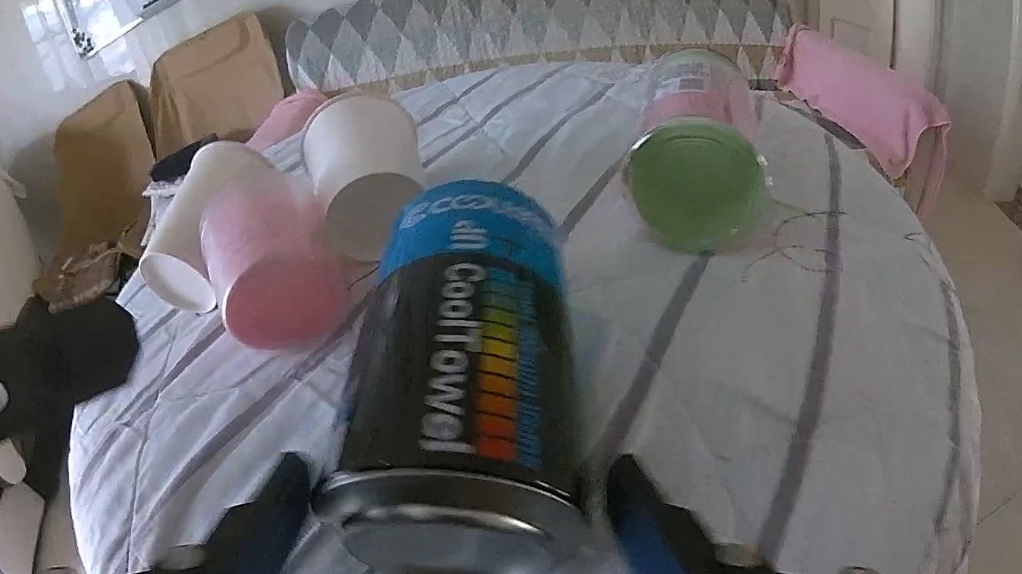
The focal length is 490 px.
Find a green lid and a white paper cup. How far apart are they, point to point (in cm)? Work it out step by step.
Green lid: pixel (693, 176), depth ≈ 17.1 cm
White paper cup: pixel (362, 159), depth ≈ 21.4 cm
Offset in the image plane ≈ 14.1 cm
Depth offset = 21.4 - 17.1 = 4.3 cm
Distance = sqrt(offset in the image plane^2 + depth offset^2) = sqrt(14.1^2 + 4.3^2) = 14.7 cm
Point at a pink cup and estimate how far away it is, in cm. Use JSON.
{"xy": [279, 286], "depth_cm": 18.4}
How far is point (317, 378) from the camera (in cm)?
19.2
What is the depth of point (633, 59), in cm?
112.4
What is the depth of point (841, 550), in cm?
9.5
